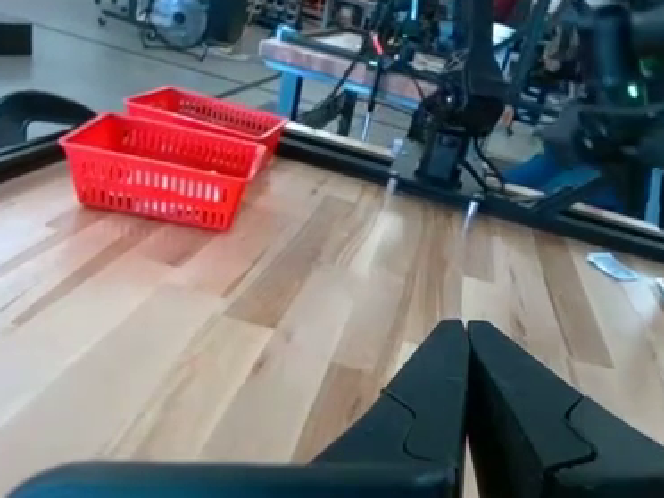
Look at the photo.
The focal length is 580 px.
what is the distance from camera to the spot at (145,120) minus the distance to the spot at (327,388)
(in centimeters) No need to be exact. Tell me briefly.

by 26 cm

Is the spot at (232,298) more distant from the camera than 110 cm?

No

How much distance lies between the spot at (320,215) and the spot at (145,120), point to point? (in centimeters) No need to be exact. Tell me briefly.

20 cm or so.

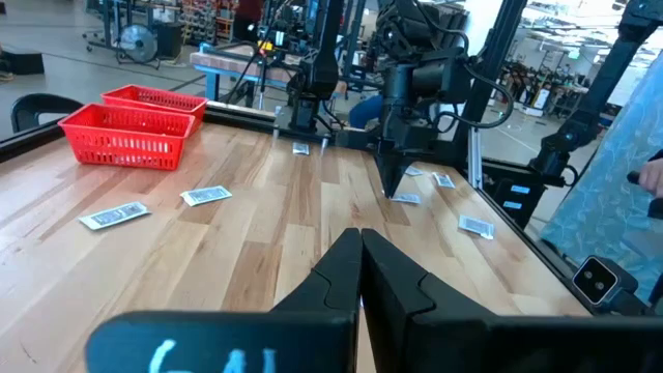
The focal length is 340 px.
what is the distance from camera to the spot at (67,208) minus the distance to the spot at (30,242)
(in centimeters) No need to be exact. Tell me briefly.

by 6 cm

Is the spot at (391,145) more distant from the camera than 100 cm?

No

How much distance lies between the spot at (67,208) and the spot at (420,248), point to point? (in centimeters) No need to be exact. Tell me briefly.

42 cm or so.

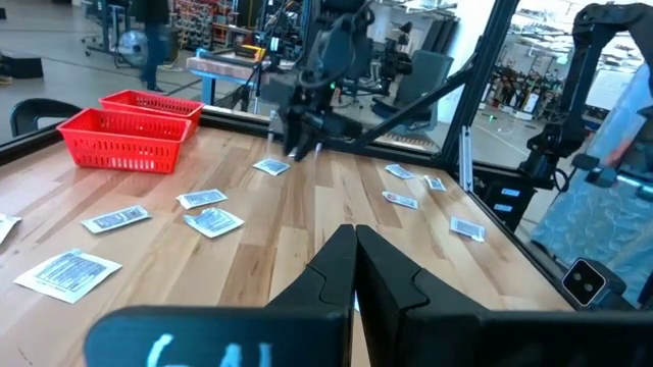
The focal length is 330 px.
what is the distance from camera to the spot at (504,90) minus the distance to the spot at (606,279)
(in centimeters) No need to be exact. Tell me briefly.

by 330 cm

Is the spot at (98,271) more distant from the camera than 51 cm?

No

How much distance lies between the spot at (98,271) and the spot at (606,279), point to point? (in centimeters) No need to be exact. Tell me briefly.

55 cm or so.

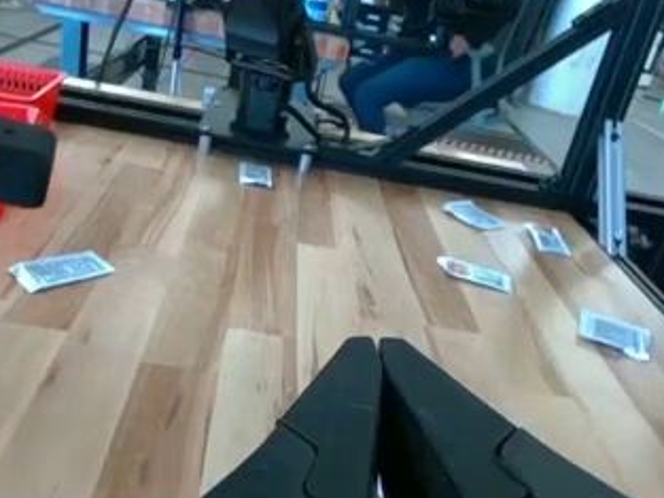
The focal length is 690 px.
Is the spot at (472,113) more distant from the camera than 31 cm?

Yes

How much distance lies between the spot at (107,92) and the spot at (571,109), point to point? (in centimeters) No need to be exact. Tell me briefly.

55 cm or so.

